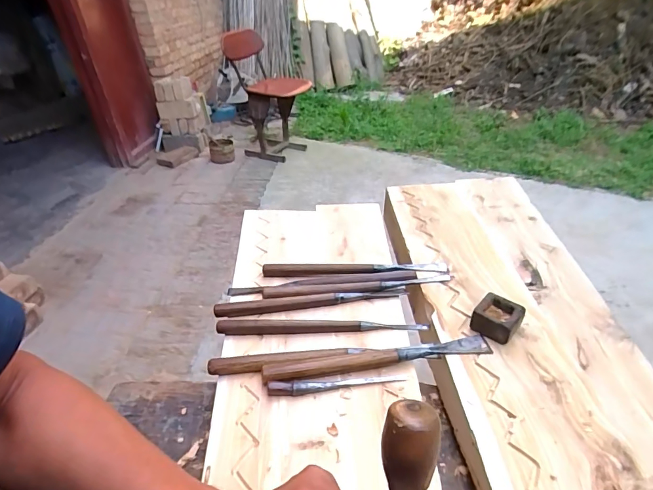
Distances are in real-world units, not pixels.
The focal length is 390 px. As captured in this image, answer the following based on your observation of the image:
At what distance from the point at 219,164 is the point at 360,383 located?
2.397 metres

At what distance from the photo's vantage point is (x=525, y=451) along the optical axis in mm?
340

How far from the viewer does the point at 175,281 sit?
5.096 feet

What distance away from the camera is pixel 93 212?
2.082m

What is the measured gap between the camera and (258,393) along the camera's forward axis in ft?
1.312

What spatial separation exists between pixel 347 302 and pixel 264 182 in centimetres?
192.3

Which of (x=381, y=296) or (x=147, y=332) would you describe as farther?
(x=147, y=332)

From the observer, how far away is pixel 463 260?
57.5 centimetres

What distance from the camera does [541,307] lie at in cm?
48.7

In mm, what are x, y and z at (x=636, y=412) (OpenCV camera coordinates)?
(298, 161, 366)

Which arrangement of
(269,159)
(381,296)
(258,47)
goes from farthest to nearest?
(269,159) → (258,47) → (381,296)

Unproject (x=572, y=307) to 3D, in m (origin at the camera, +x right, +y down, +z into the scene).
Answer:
(0.312, 0.079, 0.486)

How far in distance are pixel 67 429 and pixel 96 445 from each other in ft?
0.089

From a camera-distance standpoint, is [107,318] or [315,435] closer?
[315,435]

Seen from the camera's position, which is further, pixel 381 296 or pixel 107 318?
pixel 107 318

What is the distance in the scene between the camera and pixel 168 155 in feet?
8.595

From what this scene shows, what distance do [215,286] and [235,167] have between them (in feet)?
4.157

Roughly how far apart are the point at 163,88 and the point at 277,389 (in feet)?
8.808

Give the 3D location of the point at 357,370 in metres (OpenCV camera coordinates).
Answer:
(0.034, 0.136, 0.415)

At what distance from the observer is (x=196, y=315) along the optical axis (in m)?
1.376

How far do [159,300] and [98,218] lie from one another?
2.817 feet

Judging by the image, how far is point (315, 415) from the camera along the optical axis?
380 mm

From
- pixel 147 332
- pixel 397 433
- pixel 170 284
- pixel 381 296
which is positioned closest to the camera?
pixel 397 433
